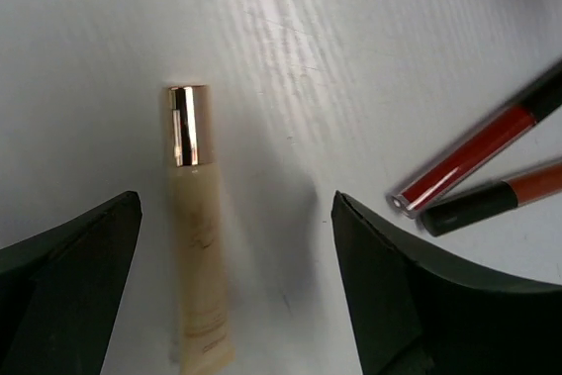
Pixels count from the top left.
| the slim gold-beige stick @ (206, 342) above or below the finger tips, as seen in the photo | below |
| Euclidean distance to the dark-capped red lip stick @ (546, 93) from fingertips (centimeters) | 13.9 |
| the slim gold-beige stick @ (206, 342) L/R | left |
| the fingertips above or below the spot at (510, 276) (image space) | above |
